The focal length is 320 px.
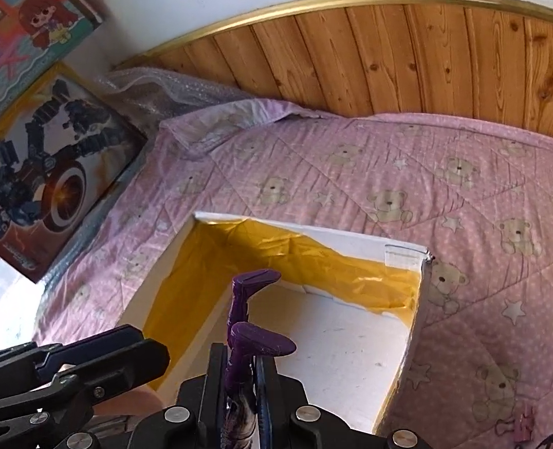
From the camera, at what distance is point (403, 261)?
0.716 feet

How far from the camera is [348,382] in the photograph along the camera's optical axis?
26.3cm

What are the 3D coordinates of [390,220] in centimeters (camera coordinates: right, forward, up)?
(14.2, 37.8, 0.8)

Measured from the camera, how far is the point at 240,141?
1.957 ft

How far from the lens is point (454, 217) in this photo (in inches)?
13.76

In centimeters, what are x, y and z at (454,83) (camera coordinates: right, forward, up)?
(28.3, 40.9, 23.1)

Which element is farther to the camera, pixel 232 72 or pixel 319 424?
pixel 232 72

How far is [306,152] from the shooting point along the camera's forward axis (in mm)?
524

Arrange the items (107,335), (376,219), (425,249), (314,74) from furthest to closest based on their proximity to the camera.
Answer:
(314,74) > (376,219) > (425,249) > (107,335)

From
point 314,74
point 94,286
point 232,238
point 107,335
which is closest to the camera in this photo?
point 107,335

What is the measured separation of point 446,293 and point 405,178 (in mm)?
181

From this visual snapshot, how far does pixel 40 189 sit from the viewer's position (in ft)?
1.838

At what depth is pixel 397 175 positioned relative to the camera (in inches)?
16.74

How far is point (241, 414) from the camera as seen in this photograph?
0.097 m

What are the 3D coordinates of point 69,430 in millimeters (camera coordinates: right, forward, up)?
(-67, 71, -66)

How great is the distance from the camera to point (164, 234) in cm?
50.9

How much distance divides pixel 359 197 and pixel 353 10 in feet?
0.977

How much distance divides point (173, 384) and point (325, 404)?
0.169m

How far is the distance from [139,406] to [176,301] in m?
0.184

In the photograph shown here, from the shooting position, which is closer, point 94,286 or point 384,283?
point 384,283

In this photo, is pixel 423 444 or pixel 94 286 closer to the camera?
pixel 423 444

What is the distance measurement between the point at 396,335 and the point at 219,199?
355 millimetres

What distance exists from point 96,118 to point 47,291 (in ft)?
1.351
